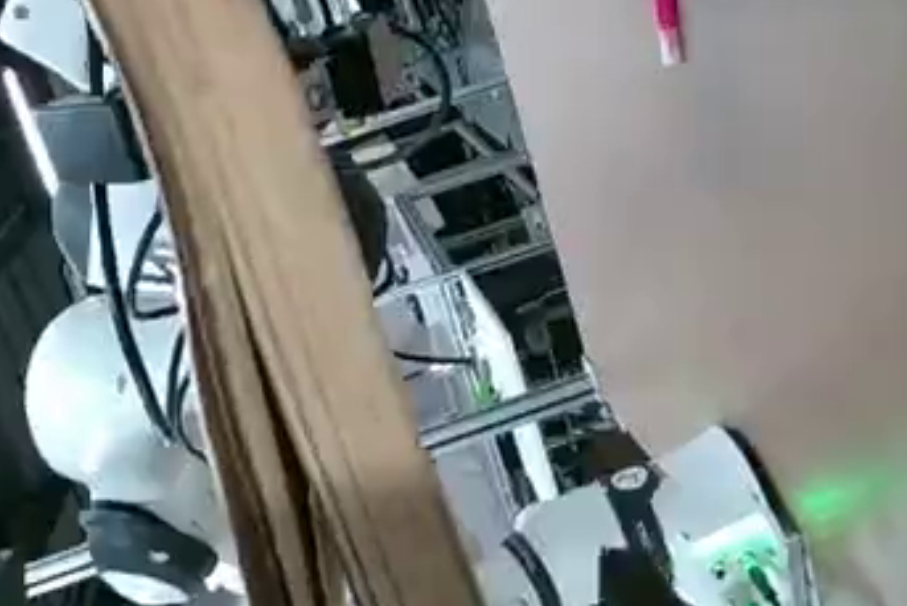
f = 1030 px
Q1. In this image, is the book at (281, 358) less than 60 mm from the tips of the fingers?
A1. Yes.

